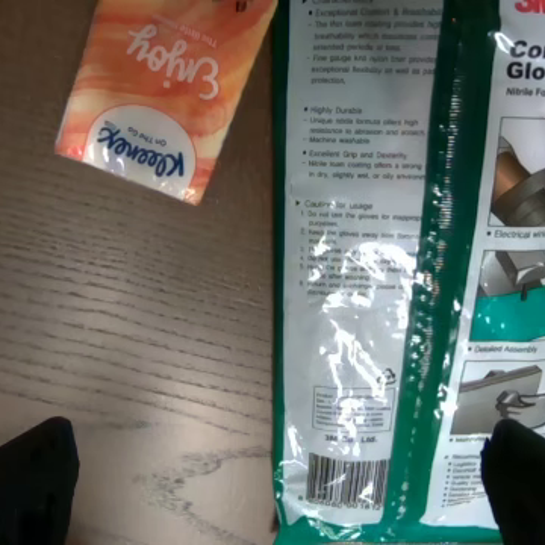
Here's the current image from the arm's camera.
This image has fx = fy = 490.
Fingertips to the orange tissue pack @ 173,47, what's the distance?
[1] 12.6 cm
[2] 7.3 cm
-> 1
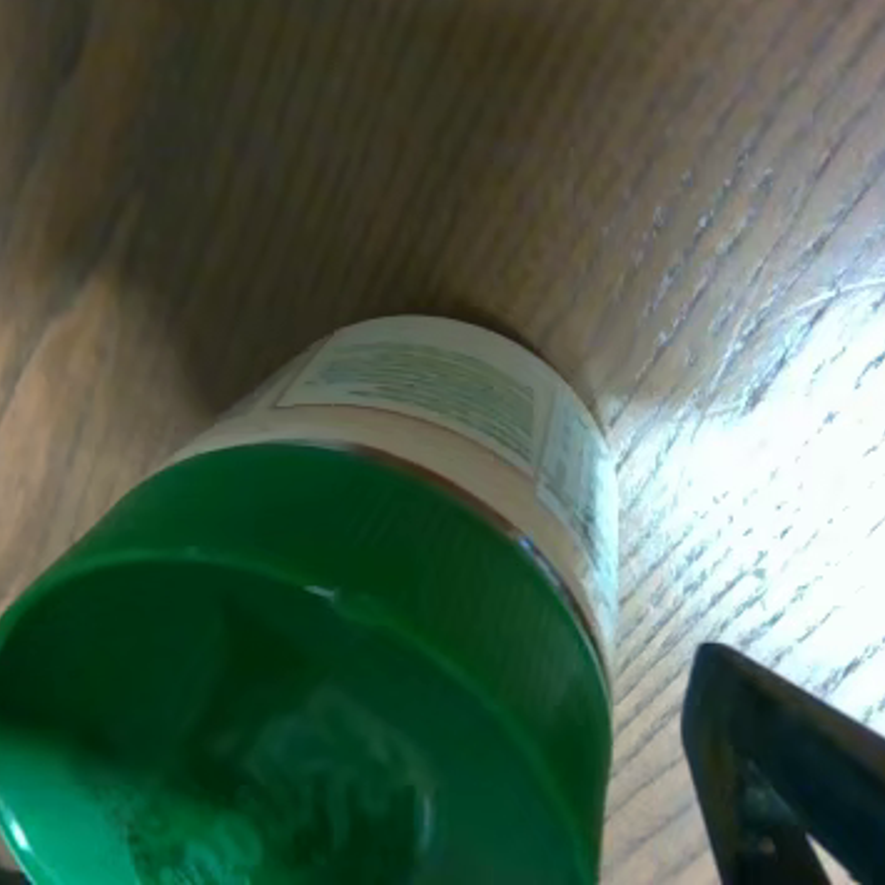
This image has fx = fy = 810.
Fingertips to the green-lidded jar, what's the distance?
[1] 2.6 cm
[2] 4.4 cm
-> 1
